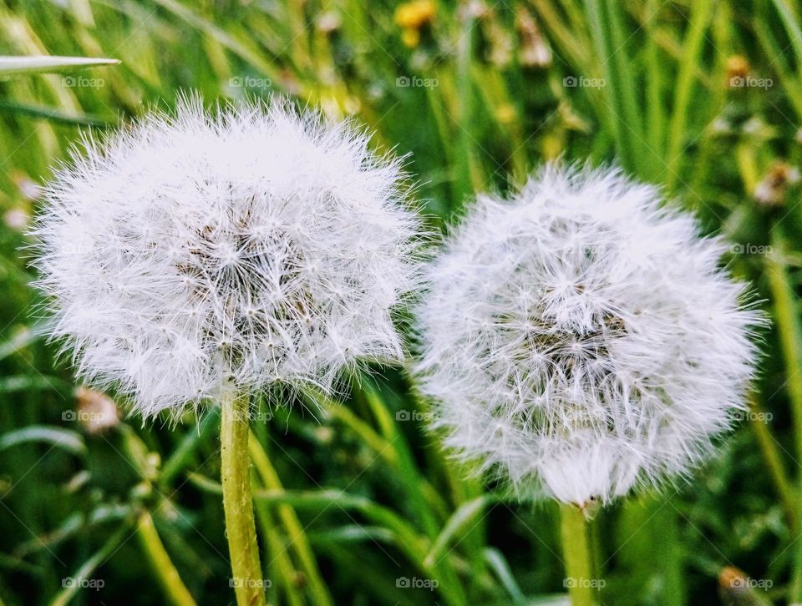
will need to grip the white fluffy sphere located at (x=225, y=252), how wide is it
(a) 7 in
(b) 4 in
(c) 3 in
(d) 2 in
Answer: d
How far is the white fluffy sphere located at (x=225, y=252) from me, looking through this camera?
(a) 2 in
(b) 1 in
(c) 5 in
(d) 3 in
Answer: c
